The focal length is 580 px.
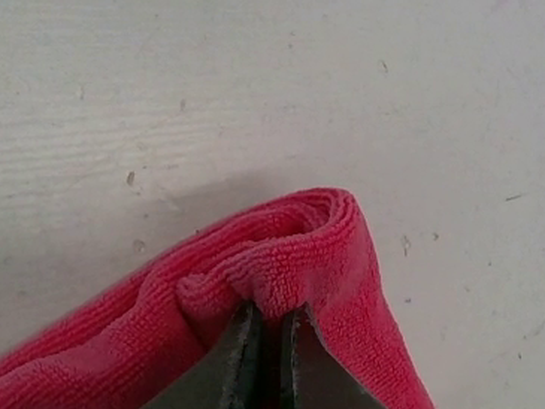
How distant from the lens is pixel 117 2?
16.6 centimetres

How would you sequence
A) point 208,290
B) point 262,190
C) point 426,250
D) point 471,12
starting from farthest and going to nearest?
point 471,12, point 426,250, point 262,190, point 208,290

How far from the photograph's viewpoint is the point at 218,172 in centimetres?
17.6

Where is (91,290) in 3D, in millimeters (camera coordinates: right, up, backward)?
(-48, -23, -157)

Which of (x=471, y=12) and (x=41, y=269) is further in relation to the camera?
(x=471, y=12)

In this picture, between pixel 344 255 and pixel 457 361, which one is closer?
pixel 344 255

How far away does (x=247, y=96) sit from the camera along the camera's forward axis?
18.3 centimetres

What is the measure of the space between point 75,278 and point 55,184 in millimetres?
25

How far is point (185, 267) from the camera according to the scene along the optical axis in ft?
0.48

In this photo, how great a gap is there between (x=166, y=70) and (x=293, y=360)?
0.10 metres

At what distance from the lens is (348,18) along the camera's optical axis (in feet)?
0.67

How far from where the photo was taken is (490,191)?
232 mm

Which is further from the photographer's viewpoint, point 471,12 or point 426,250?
point 471,12

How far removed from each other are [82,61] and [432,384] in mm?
159

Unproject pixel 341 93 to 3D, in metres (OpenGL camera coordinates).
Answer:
(0.024, 0.038, -0.200)

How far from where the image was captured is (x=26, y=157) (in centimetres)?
15.2

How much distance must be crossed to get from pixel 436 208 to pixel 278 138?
2.80 inches

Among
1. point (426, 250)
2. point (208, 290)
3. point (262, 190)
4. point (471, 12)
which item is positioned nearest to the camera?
point (208, 290)

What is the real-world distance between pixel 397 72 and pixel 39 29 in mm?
121

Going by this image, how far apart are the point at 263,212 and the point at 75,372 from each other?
0.06m

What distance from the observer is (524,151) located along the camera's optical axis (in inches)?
9.60

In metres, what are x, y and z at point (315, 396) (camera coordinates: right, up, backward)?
(0.007, -0.029, -0.087)

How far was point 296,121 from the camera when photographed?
0.19 meters
